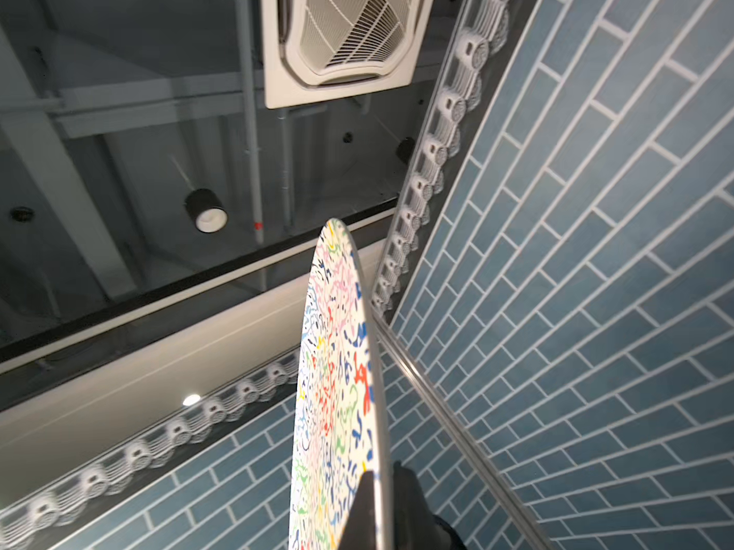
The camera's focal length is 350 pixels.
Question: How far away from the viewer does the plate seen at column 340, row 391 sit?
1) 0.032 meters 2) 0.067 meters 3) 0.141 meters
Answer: 3)

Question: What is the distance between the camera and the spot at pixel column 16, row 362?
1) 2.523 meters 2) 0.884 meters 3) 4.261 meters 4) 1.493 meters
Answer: 4)

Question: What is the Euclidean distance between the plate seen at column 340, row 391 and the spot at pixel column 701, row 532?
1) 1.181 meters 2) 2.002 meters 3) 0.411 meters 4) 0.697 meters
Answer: 4)

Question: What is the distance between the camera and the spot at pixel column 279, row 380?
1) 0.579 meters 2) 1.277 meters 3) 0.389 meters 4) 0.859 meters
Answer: 4)

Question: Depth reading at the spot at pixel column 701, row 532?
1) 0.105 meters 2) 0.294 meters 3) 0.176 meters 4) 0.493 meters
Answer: 4)

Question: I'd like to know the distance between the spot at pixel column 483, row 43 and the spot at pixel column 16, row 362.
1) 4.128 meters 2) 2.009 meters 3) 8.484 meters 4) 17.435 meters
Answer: 2)

